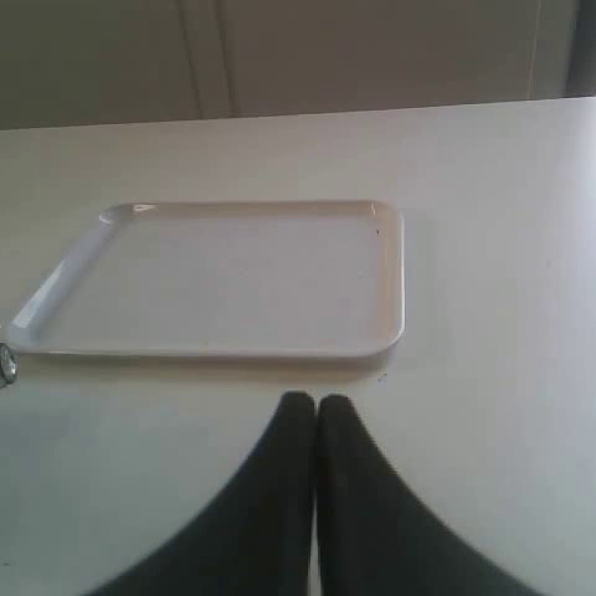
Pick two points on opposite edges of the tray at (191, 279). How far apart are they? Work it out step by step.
Real span ≈ 26.9 cm
Opposite edges: (46, 279), (402, 279)
Span in pixels = 402 − 46 = 356 px
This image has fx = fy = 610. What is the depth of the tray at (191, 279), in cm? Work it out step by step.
Depth = focal length × real span ÷ span in pixels = 610 × 26.9 ÷ 356 = 46.1 cm
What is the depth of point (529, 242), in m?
0.464
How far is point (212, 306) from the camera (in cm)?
43.5
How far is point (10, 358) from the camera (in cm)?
32.2
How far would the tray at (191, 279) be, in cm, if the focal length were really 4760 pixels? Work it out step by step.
Depth = focal length × real span ÷ span in pixels = 4760 × 26.9 ÷ 356 = 359.7 cm
